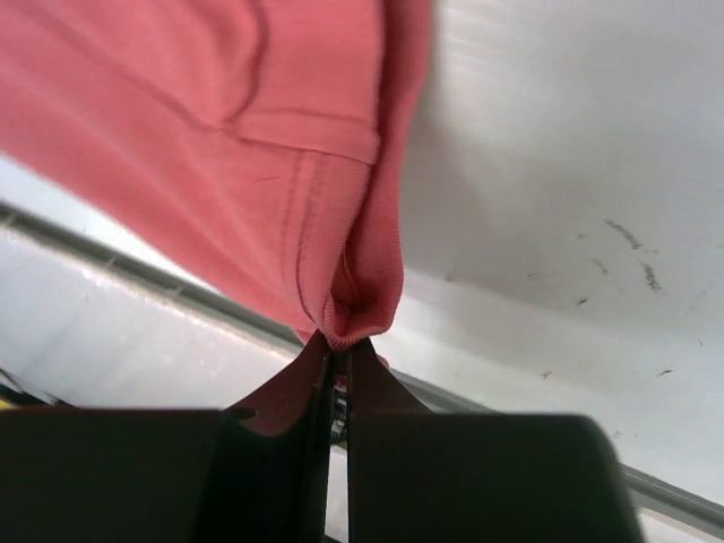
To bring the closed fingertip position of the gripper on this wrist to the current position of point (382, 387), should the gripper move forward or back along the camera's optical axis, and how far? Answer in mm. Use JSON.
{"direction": "back", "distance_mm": 61}

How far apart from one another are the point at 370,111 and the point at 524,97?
0.155ft

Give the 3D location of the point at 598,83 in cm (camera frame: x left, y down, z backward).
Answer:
(-6.5, -5.3, -12.0)

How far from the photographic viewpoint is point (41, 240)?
1.074 feet

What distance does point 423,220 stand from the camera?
177mm

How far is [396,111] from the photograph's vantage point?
0.143 m

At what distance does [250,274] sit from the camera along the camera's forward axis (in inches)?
7.67

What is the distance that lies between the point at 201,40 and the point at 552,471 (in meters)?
0.161

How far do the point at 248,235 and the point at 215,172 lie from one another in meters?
0.029

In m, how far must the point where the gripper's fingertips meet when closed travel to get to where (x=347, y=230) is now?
0.034

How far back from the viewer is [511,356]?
218mm

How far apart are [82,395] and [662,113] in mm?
745

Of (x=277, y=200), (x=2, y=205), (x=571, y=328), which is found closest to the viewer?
(x=277, y=200)

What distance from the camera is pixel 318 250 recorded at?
0.154 metres

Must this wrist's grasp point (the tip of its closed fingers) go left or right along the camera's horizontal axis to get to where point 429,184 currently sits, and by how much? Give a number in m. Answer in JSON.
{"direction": "right", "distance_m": 0.031}

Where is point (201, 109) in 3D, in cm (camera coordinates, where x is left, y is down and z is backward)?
(6.0, -6.4, -16.6)

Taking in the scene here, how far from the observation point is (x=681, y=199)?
0.439 feet

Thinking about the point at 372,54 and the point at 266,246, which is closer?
the point at 372,54

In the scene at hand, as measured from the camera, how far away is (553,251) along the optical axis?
16.5 cm

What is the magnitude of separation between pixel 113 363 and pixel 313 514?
1.543ft

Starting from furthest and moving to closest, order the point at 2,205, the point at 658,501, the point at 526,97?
the point at 2,205
the point at 658,501
the point at 526,97

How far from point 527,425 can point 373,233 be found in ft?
0.422

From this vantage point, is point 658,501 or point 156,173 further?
point 658,501

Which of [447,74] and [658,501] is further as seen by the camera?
[658,501]

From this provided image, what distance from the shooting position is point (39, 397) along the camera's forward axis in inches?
30.96

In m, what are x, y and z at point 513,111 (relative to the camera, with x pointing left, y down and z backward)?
(-0.046, -0.051, -0.134)

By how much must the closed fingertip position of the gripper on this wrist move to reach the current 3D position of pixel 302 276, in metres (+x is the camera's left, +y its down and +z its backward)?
(0.015, -0.017, -0.006)
